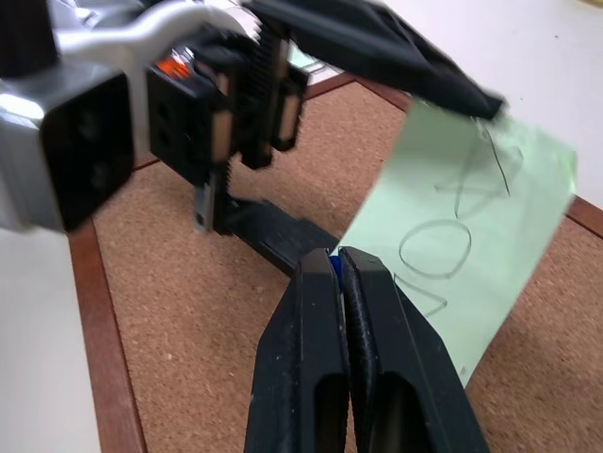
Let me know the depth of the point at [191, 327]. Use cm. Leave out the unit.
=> 19.7
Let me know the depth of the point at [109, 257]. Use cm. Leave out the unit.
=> 23.8
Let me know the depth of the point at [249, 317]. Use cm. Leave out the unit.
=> 19.8
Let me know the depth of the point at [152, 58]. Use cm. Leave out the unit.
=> 12.6
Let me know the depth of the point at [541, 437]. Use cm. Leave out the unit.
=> 14.8
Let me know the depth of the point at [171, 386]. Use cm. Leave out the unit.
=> 17.8
